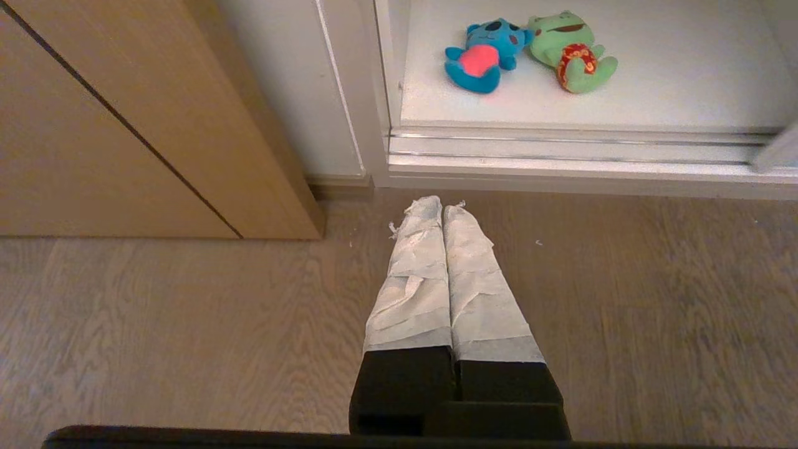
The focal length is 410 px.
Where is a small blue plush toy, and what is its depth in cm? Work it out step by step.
Location: (497, 39)
Endpoints: (456, 83), (513, 24)
Apparent span = √((513 − 456)² + (83 − 24)²) = 82 px
Real span ≈ 16.2 cm
Depth = focal length × real span ÷ apparent span = 410 × 16.2 ÷ 82 = 81.0 cm
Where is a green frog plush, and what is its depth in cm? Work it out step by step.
Location: (563, 48)
Endpoints: (551, 66), (589, 28)
Apparent span = √((589 − 551)² + (66 − 28)²) = 54 px
Real span ≈ 10.5 cm
Depth = focal length × real span ÷ apparent span = 410 × 10.5 ÷ 54 = 79.7 cm
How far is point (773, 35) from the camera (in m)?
0.859
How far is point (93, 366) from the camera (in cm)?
74.9
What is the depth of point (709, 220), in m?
0.786
